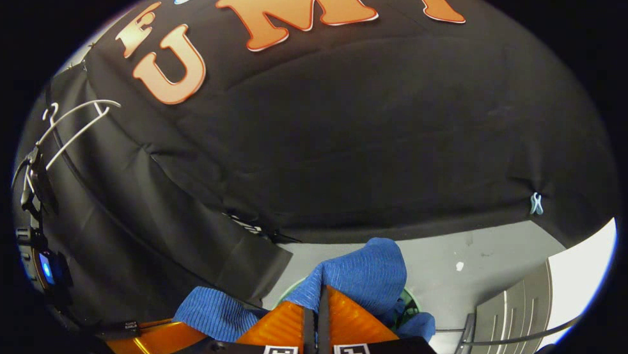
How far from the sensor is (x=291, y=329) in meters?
0.075

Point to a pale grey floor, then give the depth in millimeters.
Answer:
[476,268], 747 millimeters

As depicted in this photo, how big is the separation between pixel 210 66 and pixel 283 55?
0.230 m

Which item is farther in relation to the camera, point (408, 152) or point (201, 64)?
point (408, 152)

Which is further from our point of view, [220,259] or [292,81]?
[220,259]

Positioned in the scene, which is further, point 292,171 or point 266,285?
point 266,285

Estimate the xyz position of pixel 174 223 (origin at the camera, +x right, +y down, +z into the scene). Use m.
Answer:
(-0.643, 0.217, 0.760)

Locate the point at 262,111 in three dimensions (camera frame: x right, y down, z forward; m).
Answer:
(-0.162, -0.241, 0.615)

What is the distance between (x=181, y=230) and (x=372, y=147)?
91.4cm

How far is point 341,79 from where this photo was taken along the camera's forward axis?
519 millimetres

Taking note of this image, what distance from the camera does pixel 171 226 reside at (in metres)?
0.754

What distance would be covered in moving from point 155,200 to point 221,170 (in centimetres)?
34.3

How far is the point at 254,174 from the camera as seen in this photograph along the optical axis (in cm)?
82.6

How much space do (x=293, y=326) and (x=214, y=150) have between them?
79.2cm

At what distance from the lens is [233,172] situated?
827 millimetres

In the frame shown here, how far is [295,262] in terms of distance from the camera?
4.083 ft

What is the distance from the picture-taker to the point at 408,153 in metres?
0.679

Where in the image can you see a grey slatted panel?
[514,319]

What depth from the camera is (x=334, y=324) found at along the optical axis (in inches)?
3.16
